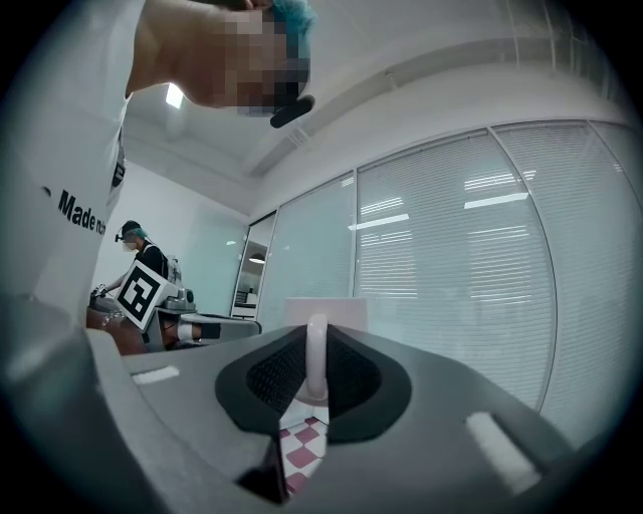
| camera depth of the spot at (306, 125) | 6.6 ft |
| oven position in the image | Not found |
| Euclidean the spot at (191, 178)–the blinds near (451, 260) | 11.6 ft |
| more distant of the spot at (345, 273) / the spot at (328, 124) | The spot at (328, 124) |
